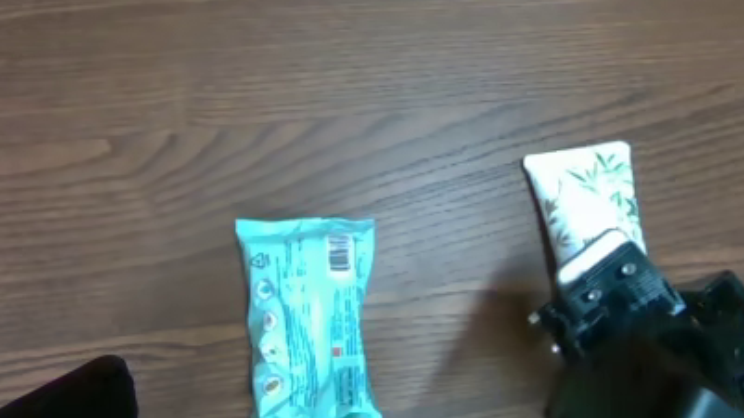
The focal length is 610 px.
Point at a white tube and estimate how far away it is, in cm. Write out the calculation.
Position in the image: (579, 177)
Edge pixels: (540, 211), (635, 196)
Apparent size = √((635 − 540)² + (211 − 196)²) = 96 px
Real size ≈ 6.9 cm
Distance = focal length × real size ÷ apparent size = 610 × 6.9 ÷ 96 = 43.8 cm
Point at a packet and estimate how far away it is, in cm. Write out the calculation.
Position in the image: (308, 257)
Edge pixels: (249, 332), (358, 328)
Apparent size = √((358 − 249)² + (332 − 328)²) = 109 px
Real size ≈ 6.5 cm
Distance = focal length × real size ÷ apparent size = 610 × 6.5 ÷ 109 = 36.4 cm
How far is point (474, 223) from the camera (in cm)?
40.8
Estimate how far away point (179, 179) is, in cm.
38.0
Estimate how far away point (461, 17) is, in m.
0.434
